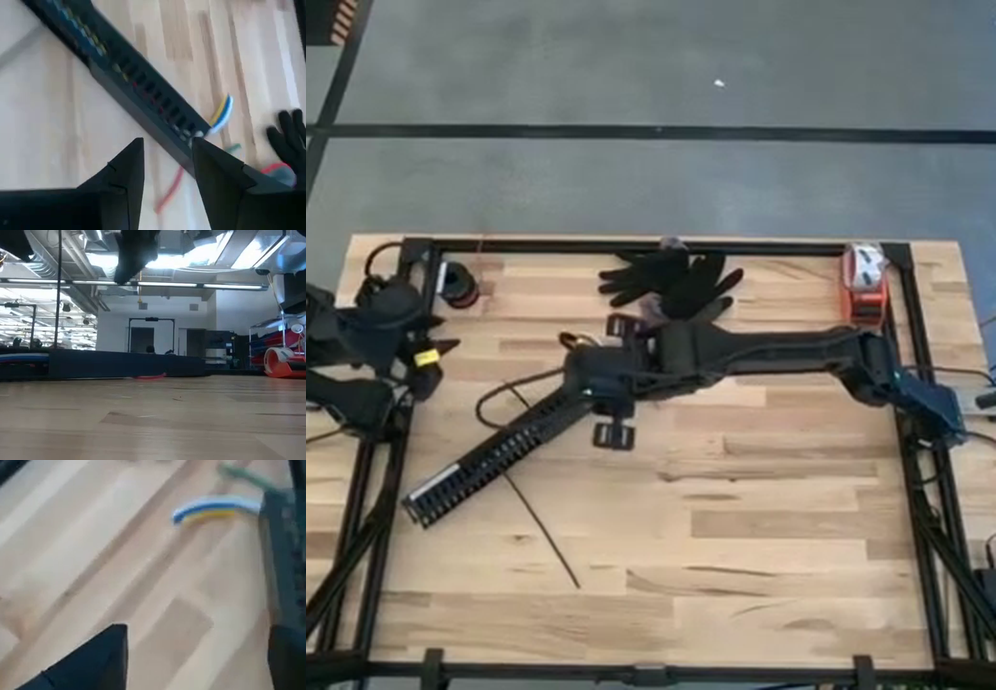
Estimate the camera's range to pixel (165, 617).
around 37.0 centimetres
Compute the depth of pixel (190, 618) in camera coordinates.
around 36.9 centimetres
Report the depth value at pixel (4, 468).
around 43.7 centimetres
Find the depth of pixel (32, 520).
around 41.6 centimetres
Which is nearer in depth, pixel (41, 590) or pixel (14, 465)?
pixel (41, 590)
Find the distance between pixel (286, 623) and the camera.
around 32.1 centimetres
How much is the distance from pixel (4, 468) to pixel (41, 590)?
around 14.9 centimetres
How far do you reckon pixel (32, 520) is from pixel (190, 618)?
around 18.9 centimetres
